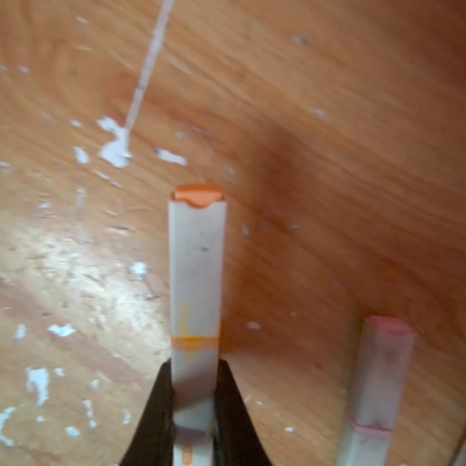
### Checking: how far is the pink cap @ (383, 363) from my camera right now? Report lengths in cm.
9.2cm

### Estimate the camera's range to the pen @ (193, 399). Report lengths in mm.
73mm

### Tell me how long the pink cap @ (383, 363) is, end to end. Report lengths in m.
0.040m

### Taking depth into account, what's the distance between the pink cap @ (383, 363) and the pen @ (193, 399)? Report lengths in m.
0.070m

